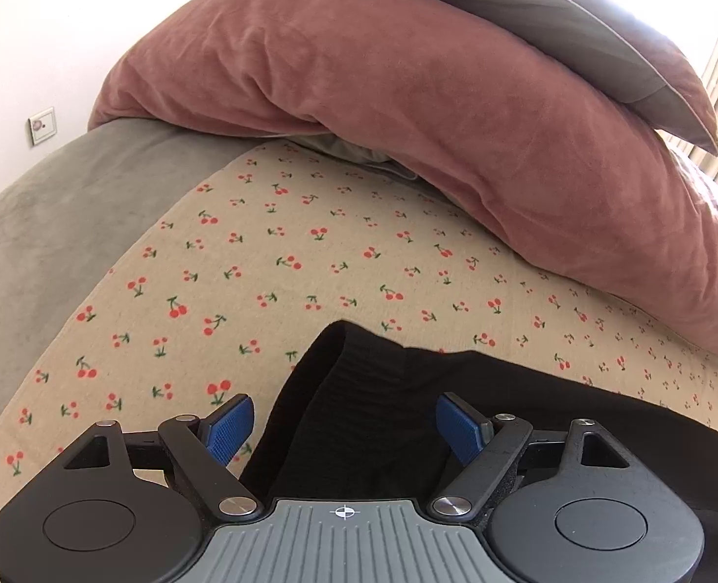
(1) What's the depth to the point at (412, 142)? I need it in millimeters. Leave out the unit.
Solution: 283
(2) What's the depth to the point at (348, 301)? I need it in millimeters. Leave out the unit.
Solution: 251
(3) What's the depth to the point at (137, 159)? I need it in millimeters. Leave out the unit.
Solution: 294
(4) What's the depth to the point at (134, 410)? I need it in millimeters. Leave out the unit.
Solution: 170
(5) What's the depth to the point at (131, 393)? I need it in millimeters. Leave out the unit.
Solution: 175
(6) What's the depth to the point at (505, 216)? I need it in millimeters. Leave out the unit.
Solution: 305
